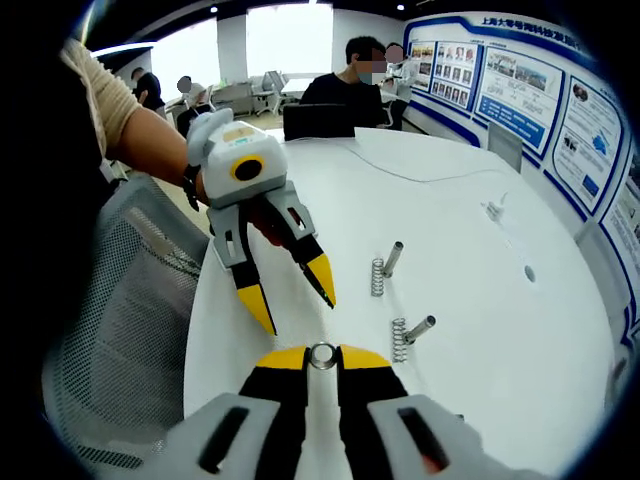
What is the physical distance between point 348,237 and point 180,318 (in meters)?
0.28

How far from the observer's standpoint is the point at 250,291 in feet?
0.54

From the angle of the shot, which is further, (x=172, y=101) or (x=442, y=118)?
(x=172, y=101)

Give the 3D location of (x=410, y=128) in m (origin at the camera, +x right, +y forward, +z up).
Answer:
(1.612, 3.239, 2.200)

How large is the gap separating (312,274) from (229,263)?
0.242 feet

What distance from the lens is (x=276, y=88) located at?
1997 millimetres

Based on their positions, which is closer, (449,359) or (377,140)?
(449,359)

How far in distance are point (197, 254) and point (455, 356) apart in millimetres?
395

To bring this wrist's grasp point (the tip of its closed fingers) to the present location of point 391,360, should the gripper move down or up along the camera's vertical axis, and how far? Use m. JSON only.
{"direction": "down", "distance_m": 0.063}

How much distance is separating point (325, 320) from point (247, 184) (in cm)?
16.6

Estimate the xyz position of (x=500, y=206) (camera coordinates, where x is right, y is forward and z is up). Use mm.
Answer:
(392, 339, 89)

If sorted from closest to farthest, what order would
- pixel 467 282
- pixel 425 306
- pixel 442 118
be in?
pixel 425 306
pixel 467 282
pixel 442 118

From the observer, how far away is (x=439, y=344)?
0.678ft

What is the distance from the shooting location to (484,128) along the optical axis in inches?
66.88

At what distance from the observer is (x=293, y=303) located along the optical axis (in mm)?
243

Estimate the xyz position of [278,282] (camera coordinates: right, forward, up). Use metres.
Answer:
(-0.058, 0.262, -0.045)

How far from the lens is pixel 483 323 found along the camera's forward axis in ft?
0.72

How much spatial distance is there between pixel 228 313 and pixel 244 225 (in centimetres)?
11.5

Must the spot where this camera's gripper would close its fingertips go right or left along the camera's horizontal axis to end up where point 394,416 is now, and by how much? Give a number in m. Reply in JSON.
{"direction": "right", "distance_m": 0.017}

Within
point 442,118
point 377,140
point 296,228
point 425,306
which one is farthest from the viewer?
point 442,118

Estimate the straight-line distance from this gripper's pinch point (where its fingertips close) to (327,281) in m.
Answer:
0.07

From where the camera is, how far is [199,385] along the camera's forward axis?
16.6cm

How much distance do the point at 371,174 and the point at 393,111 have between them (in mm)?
2219

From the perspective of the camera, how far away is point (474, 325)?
0.22m

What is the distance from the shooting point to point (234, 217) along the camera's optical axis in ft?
0.59

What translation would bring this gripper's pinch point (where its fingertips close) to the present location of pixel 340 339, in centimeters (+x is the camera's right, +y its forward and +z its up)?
(1.4, 9.0, -4.0)

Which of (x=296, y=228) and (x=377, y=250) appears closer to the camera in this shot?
(x=296, y=228)
